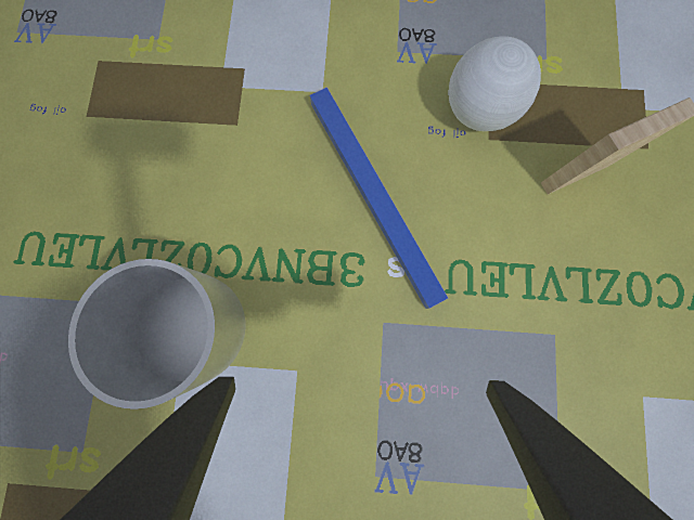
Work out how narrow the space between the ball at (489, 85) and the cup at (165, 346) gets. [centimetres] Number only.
22.8
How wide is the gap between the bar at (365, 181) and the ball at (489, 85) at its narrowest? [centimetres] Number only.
7.9
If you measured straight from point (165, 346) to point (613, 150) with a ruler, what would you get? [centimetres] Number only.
34.1
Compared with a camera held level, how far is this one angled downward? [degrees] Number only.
80
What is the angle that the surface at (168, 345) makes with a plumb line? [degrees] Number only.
90
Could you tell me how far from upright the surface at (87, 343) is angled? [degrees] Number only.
0
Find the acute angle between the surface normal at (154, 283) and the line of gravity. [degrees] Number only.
88
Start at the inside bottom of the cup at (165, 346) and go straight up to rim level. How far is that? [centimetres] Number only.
5.9
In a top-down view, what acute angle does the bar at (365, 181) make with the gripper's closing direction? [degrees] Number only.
61
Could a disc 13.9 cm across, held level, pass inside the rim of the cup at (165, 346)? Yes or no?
No
